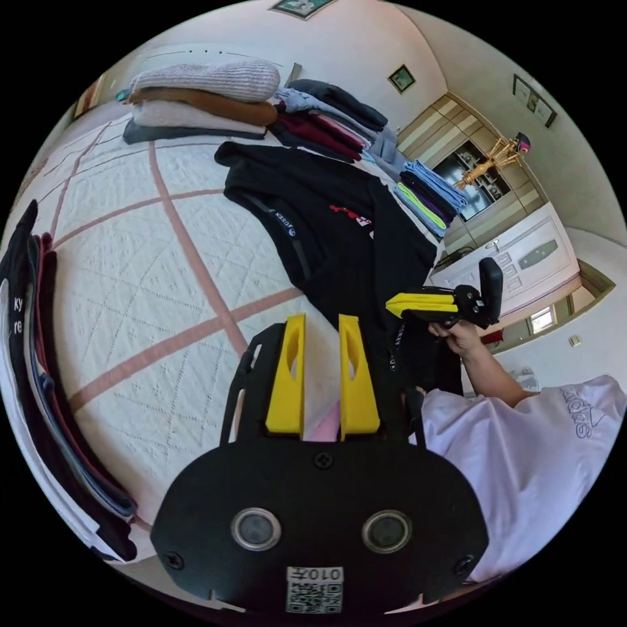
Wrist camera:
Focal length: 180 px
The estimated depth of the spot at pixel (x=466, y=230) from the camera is 281.1 centimetres.
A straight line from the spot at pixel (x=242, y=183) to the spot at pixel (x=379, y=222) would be 39.2 centimetres long.
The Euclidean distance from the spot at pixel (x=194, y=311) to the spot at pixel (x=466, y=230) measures 465.7 centimetres.
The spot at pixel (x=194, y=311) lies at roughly 17.3 centimetres from the camera.
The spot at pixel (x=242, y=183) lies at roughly 25.1 centimetres from the camera.
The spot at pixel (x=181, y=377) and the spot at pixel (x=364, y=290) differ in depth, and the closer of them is the spot at pixel (x=181, y=377).
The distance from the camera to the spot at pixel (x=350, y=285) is 31.3 centimetres.
